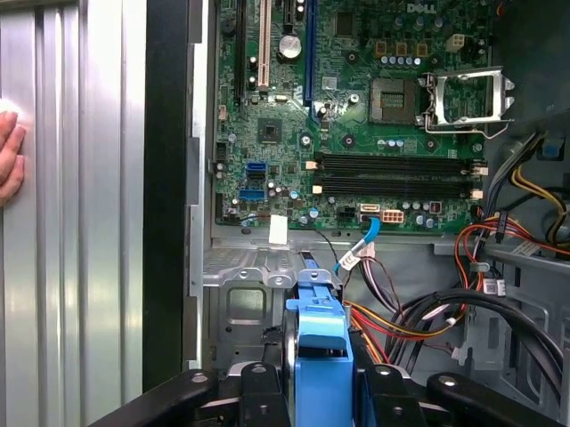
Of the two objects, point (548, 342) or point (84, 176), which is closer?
point (548, 342)

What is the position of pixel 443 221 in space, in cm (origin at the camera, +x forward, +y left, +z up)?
(32.5, -14.7, -0.4)

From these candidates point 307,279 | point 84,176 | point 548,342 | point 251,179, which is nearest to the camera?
point 307,279

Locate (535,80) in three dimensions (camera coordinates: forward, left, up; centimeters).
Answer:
(27.1, -19.5, 10.7)

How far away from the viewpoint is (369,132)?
1.051 feet

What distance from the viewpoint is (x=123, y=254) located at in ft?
1.103

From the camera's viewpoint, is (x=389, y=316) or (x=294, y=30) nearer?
(x=294, y=30)

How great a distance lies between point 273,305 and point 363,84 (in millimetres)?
220

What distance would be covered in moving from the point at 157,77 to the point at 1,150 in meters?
0.241

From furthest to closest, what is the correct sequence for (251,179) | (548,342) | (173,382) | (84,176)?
(84,176), (251,179), (548,342), (173,382)

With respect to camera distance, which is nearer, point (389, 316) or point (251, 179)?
point (251, 179)

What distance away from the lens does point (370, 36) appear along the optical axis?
12.44 inches

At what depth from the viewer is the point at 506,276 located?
0.289 m

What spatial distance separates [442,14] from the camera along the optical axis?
1.033ft

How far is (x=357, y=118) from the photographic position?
0.319 meters

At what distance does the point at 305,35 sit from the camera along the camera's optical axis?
313mm

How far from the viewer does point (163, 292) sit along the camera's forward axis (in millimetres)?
164

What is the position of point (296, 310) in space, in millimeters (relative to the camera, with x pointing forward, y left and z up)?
(155, -5, -40)

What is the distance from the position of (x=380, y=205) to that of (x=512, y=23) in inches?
7.53

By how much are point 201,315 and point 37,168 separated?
267mm

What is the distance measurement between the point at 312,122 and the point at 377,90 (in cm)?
6.6

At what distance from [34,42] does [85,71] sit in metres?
0.054

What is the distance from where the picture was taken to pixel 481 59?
31.8 centimetres
